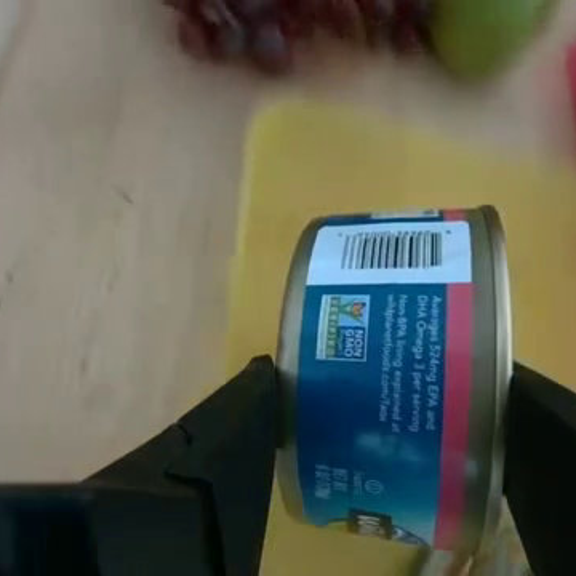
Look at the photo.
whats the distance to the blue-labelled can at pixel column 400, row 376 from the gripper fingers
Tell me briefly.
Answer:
Something like 18 millimeters.
